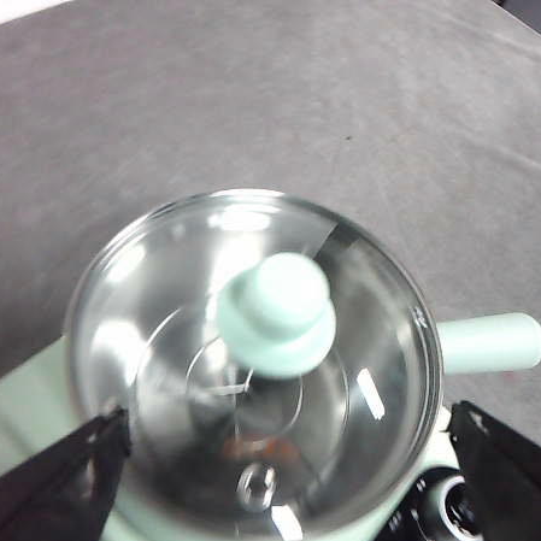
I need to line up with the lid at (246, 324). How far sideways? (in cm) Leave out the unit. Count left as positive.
1.8
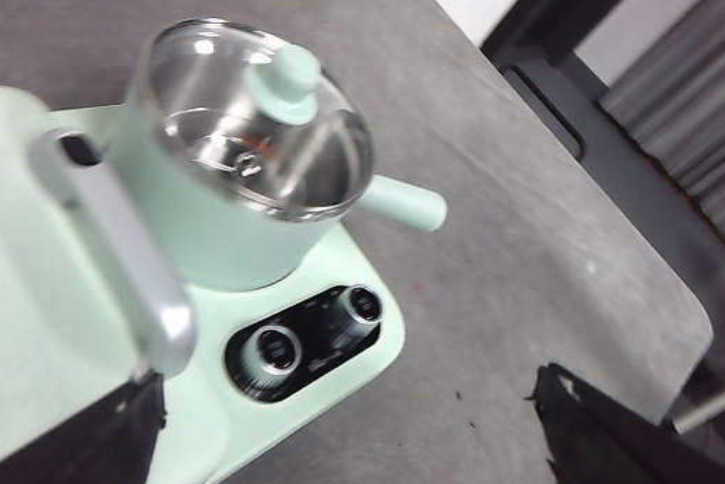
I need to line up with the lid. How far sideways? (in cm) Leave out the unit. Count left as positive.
6.1
